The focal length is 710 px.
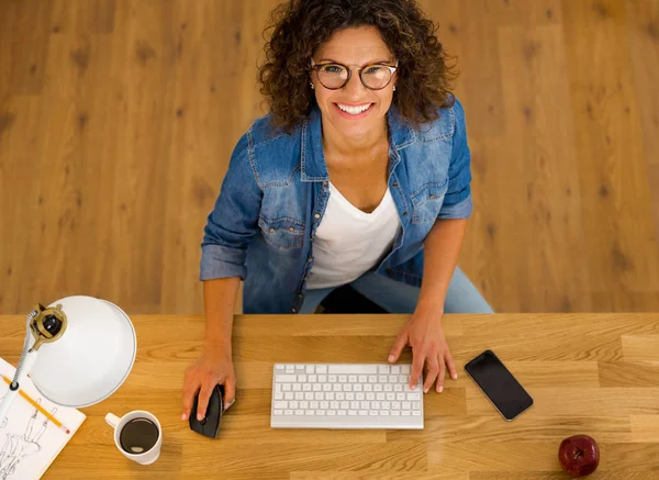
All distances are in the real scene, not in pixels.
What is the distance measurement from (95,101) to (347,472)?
2.03 m

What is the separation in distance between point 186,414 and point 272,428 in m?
0.18

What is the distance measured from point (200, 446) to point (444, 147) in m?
0.82

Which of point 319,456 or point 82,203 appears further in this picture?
point 82,203

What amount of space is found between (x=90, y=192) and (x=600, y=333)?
195 cm

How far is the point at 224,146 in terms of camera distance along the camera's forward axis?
2779mm

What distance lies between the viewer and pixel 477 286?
2576 mm

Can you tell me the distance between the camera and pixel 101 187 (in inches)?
107

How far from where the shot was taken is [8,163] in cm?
278

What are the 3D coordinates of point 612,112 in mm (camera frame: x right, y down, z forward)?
(1096, -494, 2770)

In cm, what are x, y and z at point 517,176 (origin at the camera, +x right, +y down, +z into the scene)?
(71, -24, 269)

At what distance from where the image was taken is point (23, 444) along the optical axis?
4.67ft

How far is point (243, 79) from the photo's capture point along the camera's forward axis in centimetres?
289

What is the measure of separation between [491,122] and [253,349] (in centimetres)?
163

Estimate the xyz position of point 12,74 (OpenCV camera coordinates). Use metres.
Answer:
(-1.30, -0.68, 2.92)

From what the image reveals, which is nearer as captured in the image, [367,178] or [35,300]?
[367,178]

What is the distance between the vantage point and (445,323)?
155cm

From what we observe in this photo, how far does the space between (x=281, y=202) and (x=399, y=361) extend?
0.43m

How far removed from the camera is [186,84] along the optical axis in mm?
2877

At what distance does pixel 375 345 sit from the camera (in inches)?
60.2
